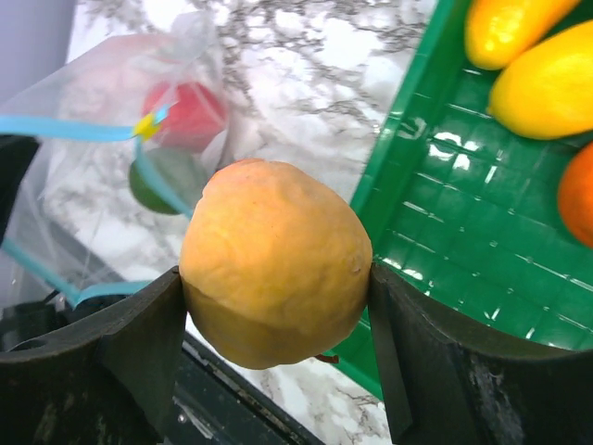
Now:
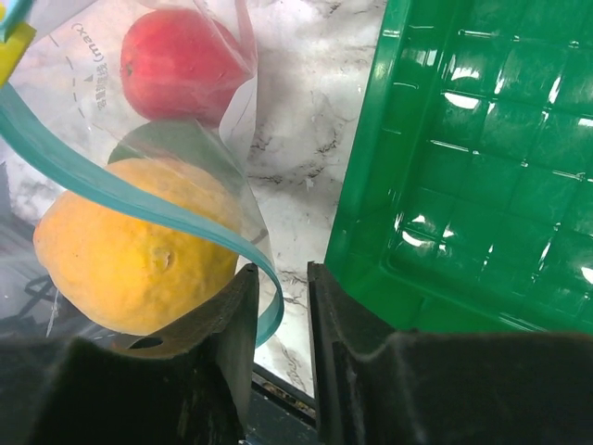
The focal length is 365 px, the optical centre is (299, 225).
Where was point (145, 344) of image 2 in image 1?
on the gripper
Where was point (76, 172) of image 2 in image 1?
moved
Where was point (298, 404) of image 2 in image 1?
[263, 411]
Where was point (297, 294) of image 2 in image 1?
hidden
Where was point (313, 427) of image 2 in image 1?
[273, 430]
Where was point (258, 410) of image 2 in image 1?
[231, 410]
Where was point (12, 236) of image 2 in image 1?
[36, 230]
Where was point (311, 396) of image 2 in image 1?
[276, 404]
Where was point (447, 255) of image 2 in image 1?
hidden
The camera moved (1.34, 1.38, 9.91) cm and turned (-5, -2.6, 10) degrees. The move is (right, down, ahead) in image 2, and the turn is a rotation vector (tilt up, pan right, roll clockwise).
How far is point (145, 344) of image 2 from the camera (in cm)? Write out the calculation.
Same point in image 1: it moves with the camera, so can't triangulate
Estimated depth ≈ 7.2 cm
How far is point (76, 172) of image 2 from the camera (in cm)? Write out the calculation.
Same point in image 1: it moved, so can't triangulate
Estimated depth ≈ 9.0 cm
